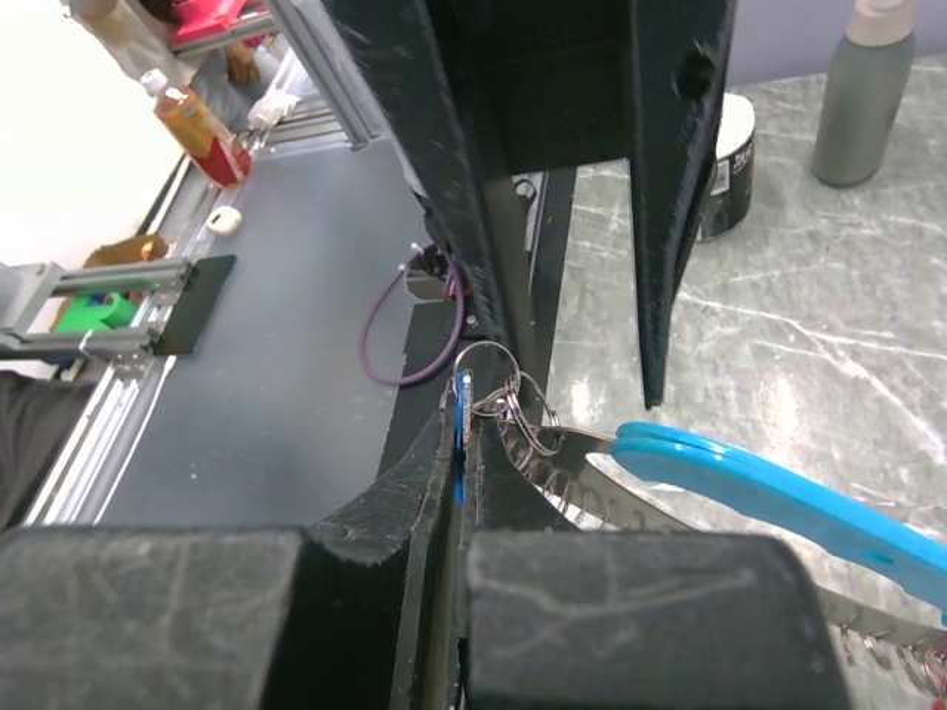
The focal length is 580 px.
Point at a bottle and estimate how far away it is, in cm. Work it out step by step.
Position in the image: (873, 58)
Opposite edges: (828, 80), (900, 101)
Span in the image = √((900 − 828)² + (101 − 80)²) = 75 px
True span ≈ 6.4 cm
Depth = focal length × true span / span in the image = 580 × 6.4 / 75 = 49.5 cm
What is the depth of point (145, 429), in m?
0.71
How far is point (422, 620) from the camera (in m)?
0.07
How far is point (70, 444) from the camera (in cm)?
73.8
